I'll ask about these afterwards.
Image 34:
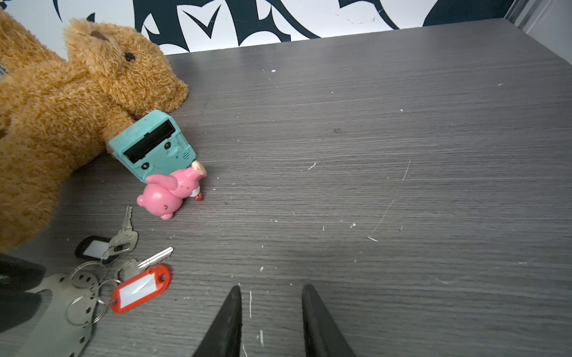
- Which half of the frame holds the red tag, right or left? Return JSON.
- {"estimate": "left"}
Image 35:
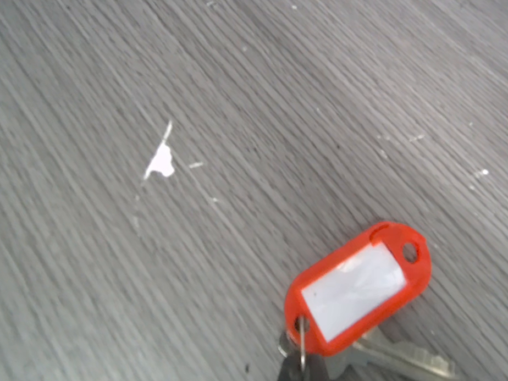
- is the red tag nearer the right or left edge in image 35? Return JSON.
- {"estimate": "right"}
